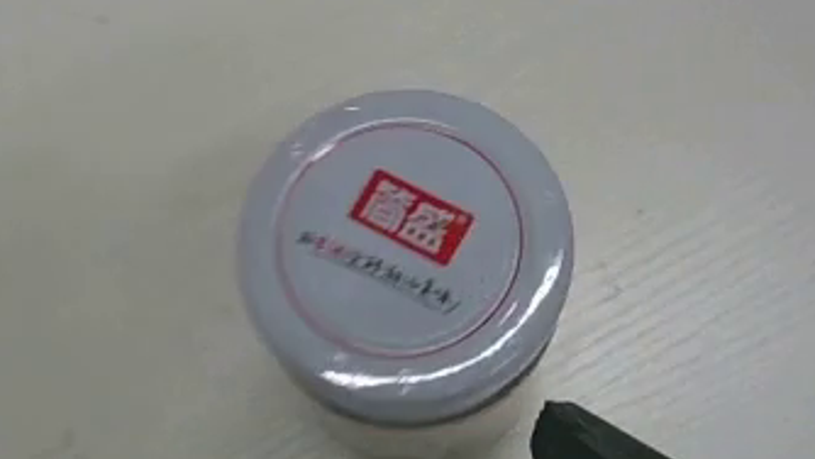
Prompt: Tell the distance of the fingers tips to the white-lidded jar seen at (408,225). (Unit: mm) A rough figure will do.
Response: approx. 51 millimeters

